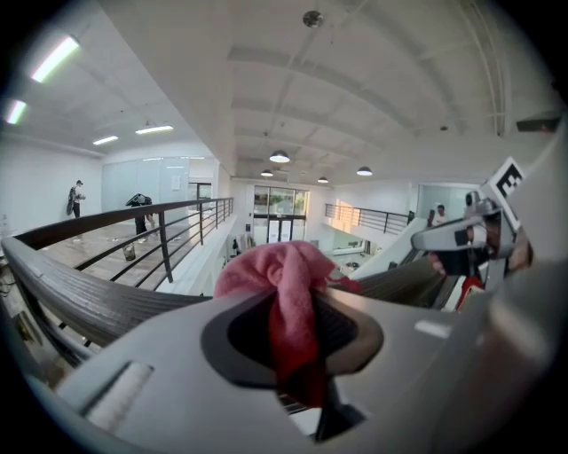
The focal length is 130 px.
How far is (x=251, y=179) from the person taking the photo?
680.2cm

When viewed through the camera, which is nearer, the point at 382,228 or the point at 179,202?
the point at 179,202

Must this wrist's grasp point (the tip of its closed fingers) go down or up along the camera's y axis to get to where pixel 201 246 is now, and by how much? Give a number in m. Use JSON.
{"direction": "down", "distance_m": 0.467}

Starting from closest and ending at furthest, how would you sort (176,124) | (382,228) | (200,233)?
(200,233)
(176,124)
(382,228)

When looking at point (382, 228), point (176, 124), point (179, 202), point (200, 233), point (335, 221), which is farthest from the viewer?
point (335, 221)

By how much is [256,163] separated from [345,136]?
4.658 metres

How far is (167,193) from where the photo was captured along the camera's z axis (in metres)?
3.471

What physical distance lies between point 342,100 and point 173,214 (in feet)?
19.334

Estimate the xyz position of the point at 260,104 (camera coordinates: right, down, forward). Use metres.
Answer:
(-0.665, -3.084, 2.887)

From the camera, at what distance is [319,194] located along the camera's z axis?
27.784ft

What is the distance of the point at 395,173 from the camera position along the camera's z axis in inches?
153.57

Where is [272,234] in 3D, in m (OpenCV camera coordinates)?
(-0.830, 0.964, 8.226)

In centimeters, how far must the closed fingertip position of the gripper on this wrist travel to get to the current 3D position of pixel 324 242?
960.4

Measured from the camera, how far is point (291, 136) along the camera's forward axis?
4508 mm

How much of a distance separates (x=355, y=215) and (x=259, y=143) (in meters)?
5.542

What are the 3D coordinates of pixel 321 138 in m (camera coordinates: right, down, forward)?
(1.374, -3.043, 4.511)

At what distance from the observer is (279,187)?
7868 millimetres

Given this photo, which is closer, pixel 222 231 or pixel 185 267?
pixel 185 267

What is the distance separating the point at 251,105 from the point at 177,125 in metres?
2.611

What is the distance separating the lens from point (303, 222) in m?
8.794

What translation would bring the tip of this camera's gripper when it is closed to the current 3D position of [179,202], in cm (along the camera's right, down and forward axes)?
(-133.5, -26.0, 130.6)

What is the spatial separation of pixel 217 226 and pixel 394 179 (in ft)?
21.246

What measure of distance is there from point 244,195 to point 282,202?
91.79 inches

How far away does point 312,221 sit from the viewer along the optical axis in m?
8.677

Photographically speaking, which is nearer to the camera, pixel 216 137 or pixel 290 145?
pixel 216 137

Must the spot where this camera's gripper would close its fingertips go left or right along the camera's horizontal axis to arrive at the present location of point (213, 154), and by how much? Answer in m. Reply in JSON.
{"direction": "left", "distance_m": 1.799}

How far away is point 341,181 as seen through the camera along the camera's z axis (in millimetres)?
6736
